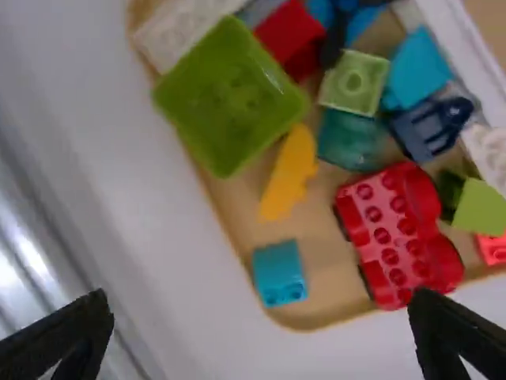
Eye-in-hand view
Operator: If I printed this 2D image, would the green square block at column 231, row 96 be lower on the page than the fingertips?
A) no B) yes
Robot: A)
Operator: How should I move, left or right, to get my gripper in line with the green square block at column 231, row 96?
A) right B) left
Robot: B)
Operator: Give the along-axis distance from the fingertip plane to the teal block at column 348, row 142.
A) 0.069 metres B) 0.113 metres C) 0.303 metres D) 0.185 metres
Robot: B)
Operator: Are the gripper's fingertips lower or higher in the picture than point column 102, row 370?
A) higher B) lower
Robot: A)
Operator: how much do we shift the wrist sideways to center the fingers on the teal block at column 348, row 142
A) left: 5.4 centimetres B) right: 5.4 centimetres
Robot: B)
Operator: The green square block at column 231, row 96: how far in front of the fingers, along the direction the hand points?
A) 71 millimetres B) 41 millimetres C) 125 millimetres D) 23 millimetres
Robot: C)
